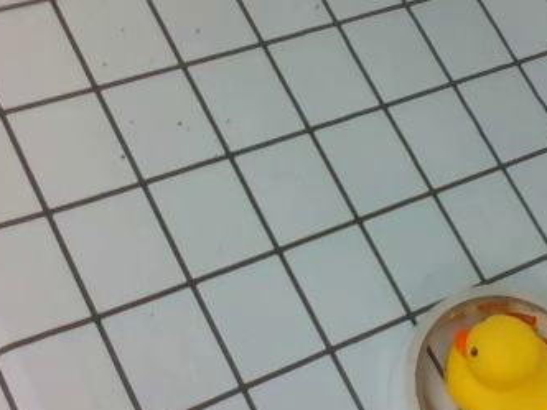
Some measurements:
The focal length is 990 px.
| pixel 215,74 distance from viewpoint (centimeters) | 42.3 |
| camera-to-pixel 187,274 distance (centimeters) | 38.2 |
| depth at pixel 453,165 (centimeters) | 42.6 |
